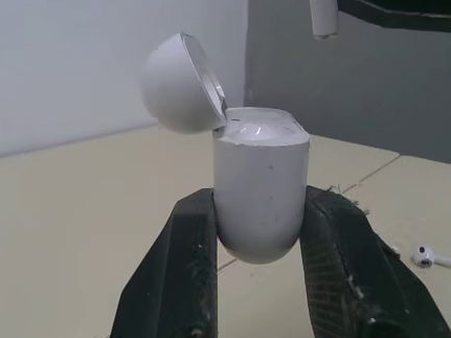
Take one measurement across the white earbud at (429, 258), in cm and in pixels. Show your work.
Physical size ≈ 3.0 cm
Opposite edges: (415, 253), (450, 267)
Size in the image = √((450 − 415)² + (267 − 253)²) = 38 px
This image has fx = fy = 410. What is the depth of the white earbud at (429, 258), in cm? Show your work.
Depth = focal length × physical size ÷ size in the image = 410 × 3.0 ÷ 38 = 32.4 cm
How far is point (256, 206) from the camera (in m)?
0.082
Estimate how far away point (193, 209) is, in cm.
8.5
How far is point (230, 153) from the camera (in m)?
0.081
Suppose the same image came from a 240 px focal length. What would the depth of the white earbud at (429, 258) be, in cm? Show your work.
Depth = focal length × physical size ÷ size in the image = 240 × 3.0 ÷ 38 = 18.9 cm
